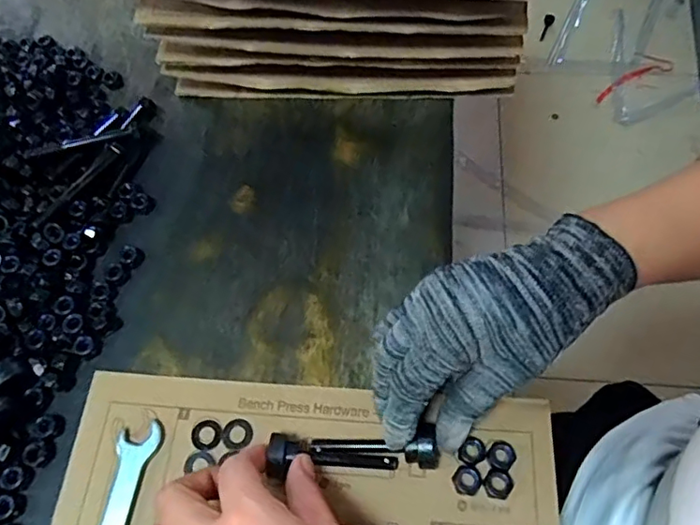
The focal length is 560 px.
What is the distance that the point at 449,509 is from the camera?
1.093 feet

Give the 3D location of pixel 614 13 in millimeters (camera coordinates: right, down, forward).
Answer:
(726, -684, 1540)

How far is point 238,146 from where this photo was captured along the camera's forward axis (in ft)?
1.541

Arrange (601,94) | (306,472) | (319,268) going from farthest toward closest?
(601,94) > (319,268) > (306,472)

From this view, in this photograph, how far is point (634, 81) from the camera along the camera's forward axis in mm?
1424

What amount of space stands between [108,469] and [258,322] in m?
0.132

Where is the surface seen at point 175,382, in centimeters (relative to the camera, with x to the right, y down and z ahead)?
(-11.8, 8.1, 37.9)

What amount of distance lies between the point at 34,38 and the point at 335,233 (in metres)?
0.372

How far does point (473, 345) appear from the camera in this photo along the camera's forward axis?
29.1 centimetres

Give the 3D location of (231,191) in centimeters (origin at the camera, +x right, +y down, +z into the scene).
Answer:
(-9.6, -5.7, 45.3)

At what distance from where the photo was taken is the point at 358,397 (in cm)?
36.8

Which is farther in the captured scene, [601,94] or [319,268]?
[601,94]

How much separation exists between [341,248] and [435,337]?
5.78 inches

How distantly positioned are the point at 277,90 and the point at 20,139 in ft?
0.707

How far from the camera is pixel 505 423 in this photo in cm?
35.1

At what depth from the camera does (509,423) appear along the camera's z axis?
1.151ft

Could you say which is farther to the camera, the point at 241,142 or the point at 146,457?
the point at 241,142

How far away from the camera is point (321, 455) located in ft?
1.130

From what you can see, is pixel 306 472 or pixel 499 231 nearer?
pixel 306 472

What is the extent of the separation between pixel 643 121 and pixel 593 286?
1.287 metres

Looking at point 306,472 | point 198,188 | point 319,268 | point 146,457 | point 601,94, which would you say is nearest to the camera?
point 306,472

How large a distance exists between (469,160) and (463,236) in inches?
8.09

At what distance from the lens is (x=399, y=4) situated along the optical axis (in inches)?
15.38
